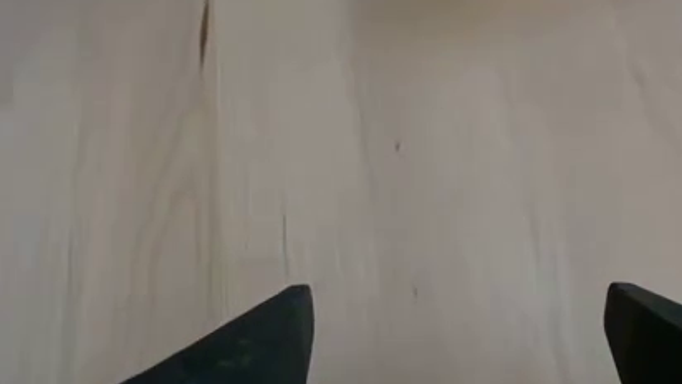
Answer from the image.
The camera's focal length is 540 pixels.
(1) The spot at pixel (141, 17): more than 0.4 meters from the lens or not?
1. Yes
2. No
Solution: 2
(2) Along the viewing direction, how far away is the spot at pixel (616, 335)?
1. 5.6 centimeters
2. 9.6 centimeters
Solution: 2
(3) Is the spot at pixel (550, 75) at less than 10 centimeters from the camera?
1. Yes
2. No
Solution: 2
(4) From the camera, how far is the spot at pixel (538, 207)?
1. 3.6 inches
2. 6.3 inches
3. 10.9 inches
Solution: 2
